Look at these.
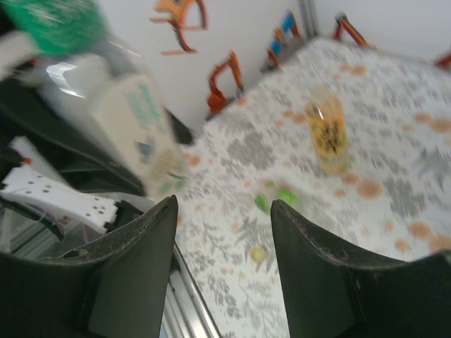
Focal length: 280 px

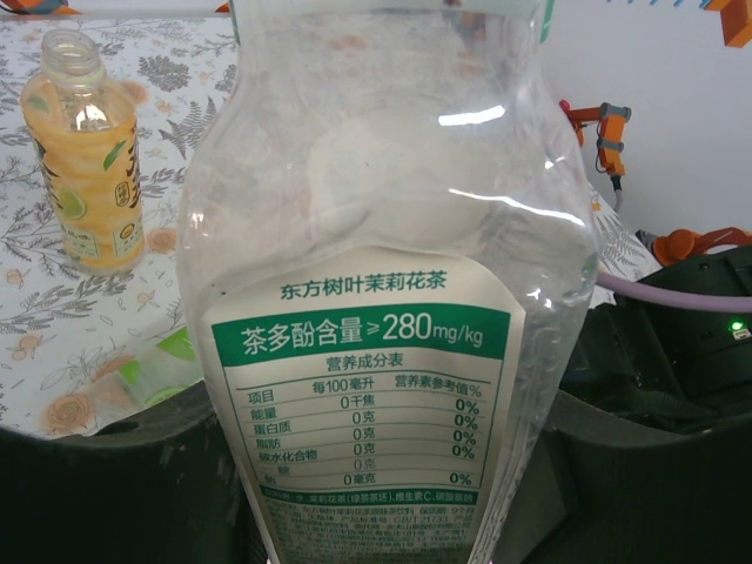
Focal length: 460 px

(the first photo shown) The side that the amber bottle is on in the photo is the right.
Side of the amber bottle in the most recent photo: left.
